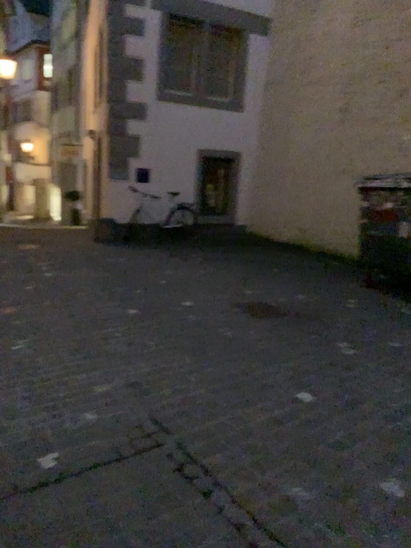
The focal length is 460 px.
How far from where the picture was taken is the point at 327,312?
14.4 ft

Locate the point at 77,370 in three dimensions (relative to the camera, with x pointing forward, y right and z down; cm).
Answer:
(309, -86, 69)

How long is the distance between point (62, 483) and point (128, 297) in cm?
296

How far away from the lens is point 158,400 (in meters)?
2.75

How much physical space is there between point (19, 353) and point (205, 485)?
6.16 ft

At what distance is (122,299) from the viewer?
15.6 ft

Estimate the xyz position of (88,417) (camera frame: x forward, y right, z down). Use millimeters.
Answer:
(2518, -643, 821)

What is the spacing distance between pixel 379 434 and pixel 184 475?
106 centimetres

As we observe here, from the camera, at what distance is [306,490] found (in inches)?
79.2

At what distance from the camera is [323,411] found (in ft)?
8.66

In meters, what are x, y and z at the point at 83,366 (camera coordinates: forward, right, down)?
(3.16, -0.84, 0.68)

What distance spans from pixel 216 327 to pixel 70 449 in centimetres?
195

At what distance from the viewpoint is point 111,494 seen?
1.92m

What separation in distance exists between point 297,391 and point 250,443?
0.63 metres

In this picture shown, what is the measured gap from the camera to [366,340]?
3670 millimetres

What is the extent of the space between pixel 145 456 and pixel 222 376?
956mm

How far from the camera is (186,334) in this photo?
383 centimetres

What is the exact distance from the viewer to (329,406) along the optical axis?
2684 millimetres
